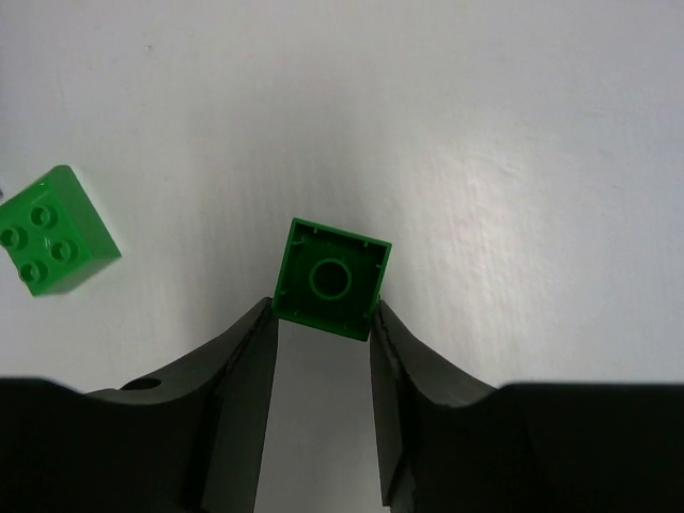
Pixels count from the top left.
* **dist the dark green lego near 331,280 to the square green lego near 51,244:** 114 mm
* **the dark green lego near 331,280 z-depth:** 132 mm
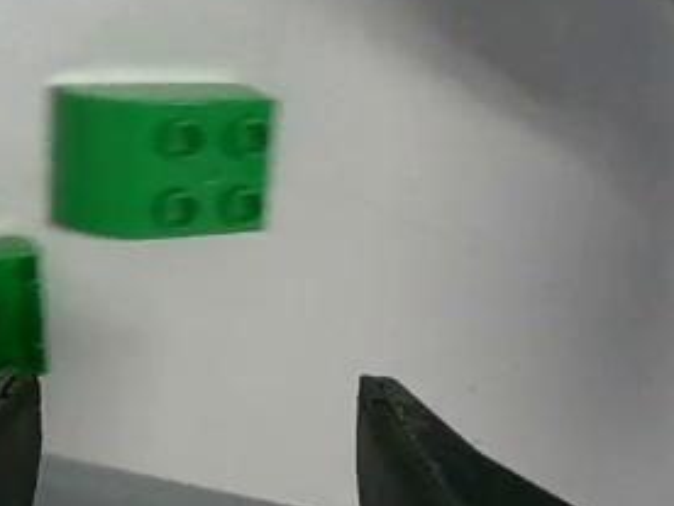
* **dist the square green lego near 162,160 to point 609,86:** 149 mm
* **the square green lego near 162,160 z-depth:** 207 mm
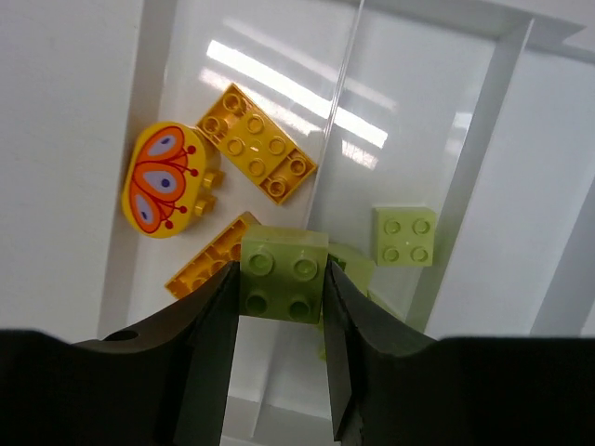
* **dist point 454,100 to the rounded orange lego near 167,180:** 165 mm
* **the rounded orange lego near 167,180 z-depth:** 191 mm
